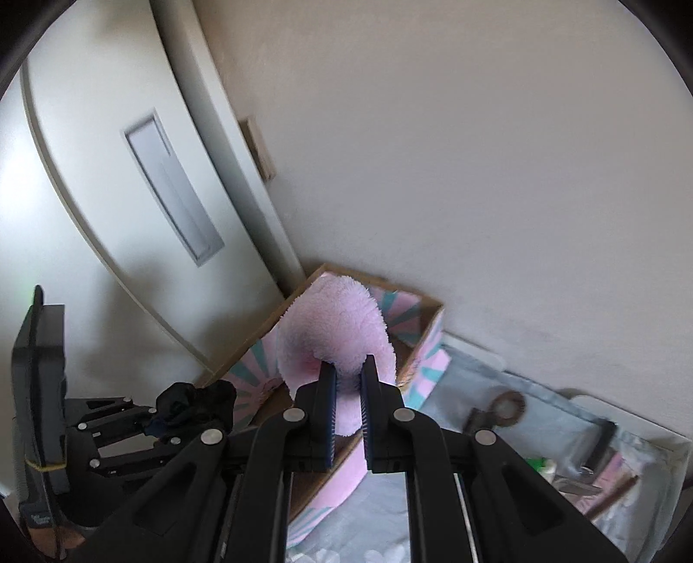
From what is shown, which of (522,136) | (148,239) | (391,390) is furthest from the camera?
(148,239)

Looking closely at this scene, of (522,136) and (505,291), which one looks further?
(505,291)

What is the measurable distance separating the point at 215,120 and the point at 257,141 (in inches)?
2.49

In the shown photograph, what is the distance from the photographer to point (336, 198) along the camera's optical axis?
267mm

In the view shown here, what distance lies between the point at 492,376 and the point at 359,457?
190 millimetres

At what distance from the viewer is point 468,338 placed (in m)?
0.28

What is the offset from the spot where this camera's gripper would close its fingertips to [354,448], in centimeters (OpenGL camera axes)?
(0.5, -9.1, -5.8)

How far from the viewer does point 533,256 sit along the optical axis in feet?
0.56

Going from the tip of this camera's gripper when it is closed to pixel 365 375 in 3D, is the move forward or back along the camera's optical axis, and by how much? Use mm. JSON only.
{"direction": "back", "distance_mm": 28}

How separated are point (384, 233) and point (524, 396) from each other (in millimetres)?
259

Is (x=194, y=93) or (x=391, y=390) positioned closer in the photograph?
(x=391, y=390)

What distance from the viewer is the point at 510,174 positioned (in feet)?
0.48

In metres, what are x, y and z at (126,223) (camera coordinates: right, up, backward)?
(-0.256, 0.077, -0.223)

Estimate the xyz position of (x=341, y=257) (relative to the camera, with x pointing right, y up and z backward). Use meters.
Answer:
(-0.007, 0.040, -0.333)

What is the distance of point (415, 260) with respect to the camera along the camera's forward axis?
10.43 inches

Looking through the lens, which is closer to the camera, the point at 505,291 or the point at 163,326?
the point at 505,291

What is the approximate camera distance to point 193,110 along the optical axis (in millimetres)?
236

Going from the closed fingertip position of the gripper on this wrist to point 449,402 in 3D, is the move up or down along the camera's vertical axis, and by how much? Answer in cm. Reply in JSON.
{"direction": "down", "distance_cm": 9.9}

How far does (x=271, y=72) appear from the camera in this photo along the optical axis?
18.3cm

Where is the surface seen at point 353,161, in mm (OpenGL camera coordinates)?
(6, 117, -221)

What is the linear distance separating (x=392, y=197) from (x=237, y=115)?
217mm

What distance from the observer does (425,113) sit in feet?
0.50

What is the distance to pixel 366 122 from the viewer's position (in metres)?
0.18

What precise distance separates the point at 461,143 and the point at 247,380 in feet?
1.12

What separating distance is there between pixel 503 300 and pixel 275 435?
23.0 centimetres

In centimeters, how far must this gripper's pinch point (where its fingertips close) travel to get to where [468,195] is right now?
15.2

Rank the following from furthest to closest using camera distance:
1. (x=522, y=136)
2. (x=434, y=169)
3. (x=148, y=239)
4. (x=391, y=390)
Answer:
(x=148, y=239) → (x=434, y=169) → (x=522, y=136) → (x=391, y=390)
